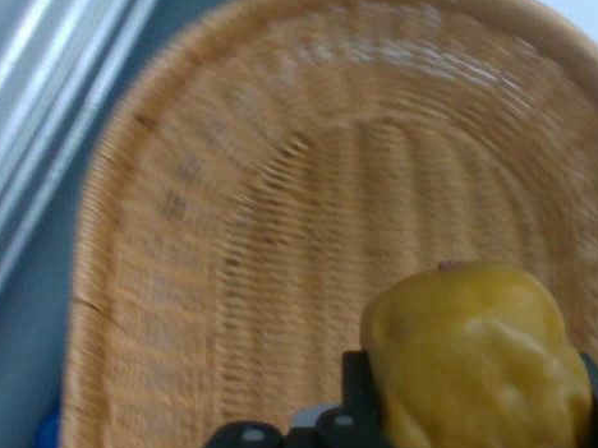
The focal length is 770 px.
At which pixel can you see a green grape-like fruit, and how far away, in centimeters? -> not in view
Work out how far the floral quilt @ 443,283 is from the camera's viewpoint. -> floral quilt not found
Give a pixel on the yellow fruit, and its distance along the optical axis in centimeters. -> 479,373, 15 centimetres
